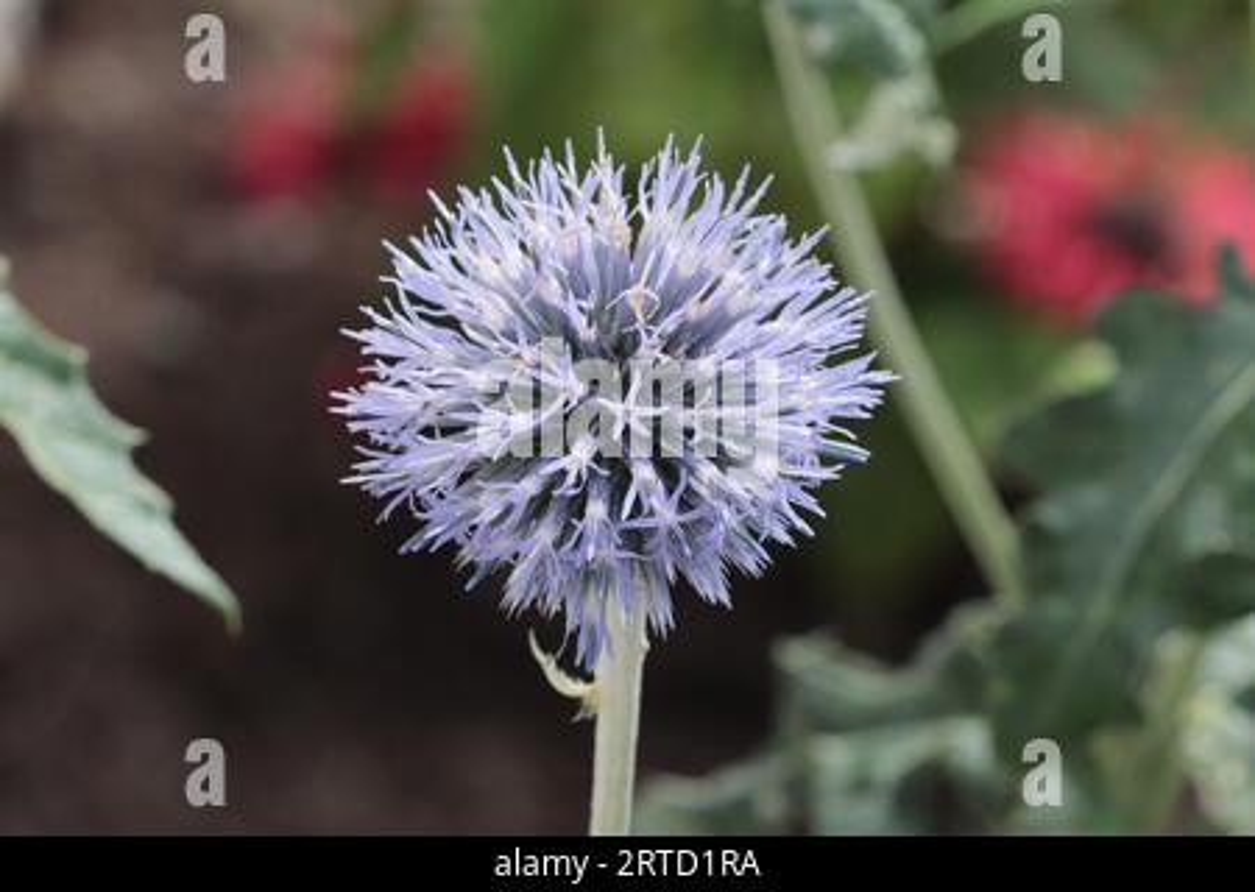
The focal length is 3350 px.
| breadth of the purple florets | 4 cm. |
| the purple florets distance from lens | 27 cm. |
